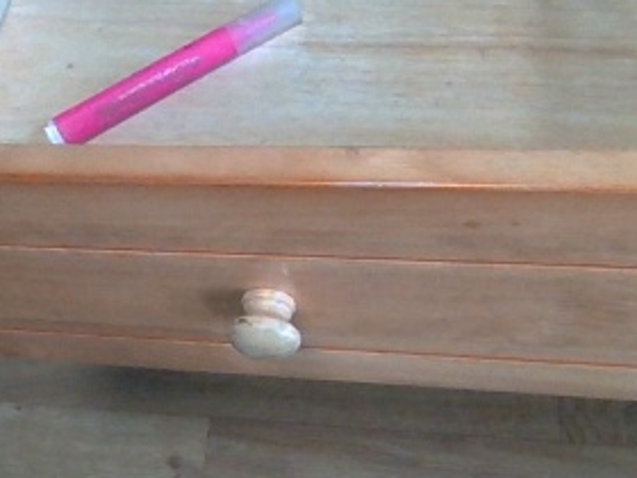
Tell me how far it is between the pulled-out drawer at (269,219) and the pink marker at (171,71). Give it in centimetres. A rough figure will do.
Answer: 17 centimeters
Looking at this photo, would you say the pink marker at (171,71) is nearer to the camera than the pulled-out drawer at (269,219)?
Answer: no
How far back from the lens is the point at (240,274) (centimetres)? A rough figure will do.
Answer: 30 centimeters
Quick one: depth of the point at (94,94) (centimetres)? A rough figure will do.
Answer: 42 centimeters
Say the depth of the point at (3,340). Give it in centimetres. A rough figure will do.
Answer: 38 centimeters
